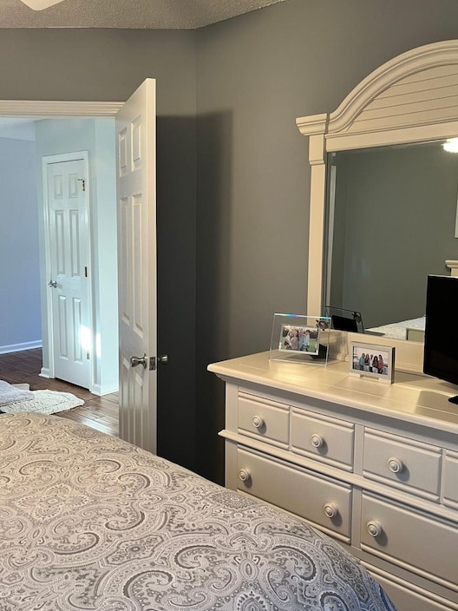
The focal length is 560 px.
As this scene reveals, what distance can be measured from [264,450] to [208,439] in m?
1.03

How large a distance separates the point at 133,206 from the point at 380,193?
3.63ft

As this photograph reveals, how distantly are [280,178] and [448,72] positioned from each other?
2.73ft

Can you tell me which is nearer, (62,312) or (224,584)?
(224,584)

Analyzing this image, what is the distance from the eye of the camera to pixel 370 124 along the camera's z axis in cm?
211

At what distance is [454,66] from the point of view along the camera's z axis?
1875 millimetres

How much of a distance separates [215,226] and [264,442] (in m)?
1.24

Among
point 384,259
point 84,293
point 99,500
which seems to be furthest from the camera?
point 84,293

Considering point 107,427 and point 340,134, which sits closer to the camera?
point 340,134

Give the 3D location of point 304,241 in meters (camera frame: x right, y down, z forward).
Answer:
(0.33, -0.28, 2.44)

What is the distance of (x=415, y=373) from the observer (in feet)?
6.64

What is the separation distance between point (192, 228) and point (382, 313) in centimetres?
121

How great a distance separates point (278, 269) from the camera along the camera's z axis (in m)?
2.57

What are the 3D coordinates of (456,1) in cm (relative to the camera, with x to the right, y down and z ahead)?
(77, -103, 190)

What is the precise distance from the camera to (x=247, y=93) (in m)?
2.62

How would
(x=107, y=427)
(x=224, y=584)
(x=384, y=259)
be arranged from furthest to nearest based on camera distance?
1. (x=107, y=427)
2. (x=384, y=259)
3. (x=224, y=584)

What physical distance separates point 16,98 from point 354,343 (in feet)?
6.81

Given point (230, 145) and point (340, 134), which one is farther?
point (230, 145)

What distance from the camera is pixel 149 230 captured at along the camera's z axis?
232 cm

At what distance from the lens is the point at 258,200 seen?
2.62 m

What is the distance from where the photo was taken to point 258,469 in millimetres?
2051

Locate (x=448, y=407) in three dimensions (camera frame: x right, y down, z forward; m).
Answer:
(0.63, 0.29, 1.64)

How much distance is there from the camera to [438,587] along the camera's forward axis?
5.29 feet
